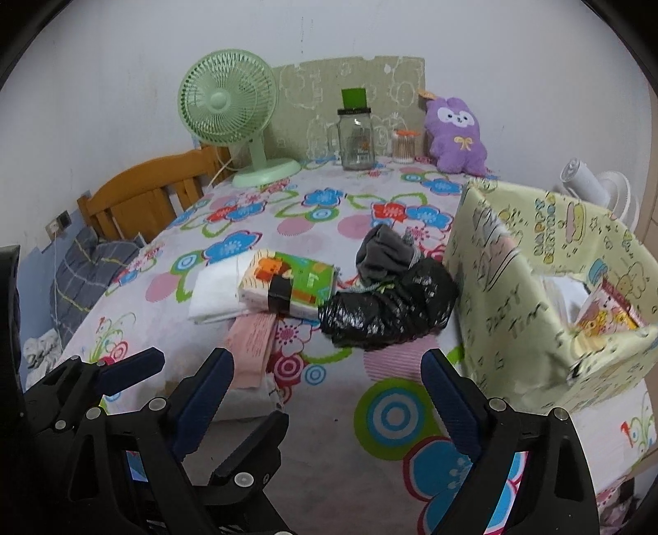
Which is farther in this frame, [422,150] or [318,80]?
[422,150]

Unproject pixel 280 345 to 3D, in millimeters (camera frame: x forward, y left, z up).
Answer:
(195, 37, -50)

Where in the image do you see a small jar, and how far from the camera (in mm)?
(405, 146), 507 mm

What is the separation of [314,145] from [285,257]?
0.523 meters

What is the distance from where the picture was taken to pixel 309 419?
0.146 meters

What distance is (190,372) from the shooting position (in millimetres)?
180

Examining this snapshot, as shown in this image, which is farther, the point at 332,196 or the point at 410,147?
the point at 410,147

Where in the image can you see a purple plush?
[454,134]

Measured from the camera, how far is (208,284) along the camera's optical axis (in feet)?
0.767

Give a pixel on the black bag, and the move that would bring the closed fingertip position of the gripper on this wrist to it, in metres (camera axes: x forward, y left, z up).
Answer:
[390, 307], offset (0.047, -0.044, 0.019)

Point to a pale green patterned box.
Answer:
(547, 284)

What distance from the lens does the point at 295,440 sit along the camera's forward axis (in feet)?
0.444

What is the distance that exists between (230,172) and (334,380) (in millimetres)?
697

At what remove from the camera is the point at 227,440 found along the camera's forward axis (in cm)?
13.6

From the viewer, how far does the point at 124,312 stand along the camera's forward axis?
248 millimetres

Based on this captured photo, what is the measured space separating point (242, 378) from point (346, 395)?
69 mm

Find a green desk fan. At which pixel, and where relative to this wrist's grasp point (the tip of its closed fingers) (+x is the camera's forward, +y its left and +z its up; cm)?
[230,111], offset (24.5, 18.4, 35.9)

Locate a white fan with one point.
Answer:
(592,189)

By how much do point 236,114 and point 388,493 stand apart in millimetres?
559

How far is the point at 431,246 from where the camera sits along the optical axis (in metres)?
0.269

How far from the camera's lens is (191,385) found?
7.9 centimetres

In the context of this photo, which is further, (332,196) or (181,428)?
(332,196)

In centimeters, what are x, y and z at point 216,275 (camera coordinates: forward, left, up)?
(24.1, 11.3, 0.6)
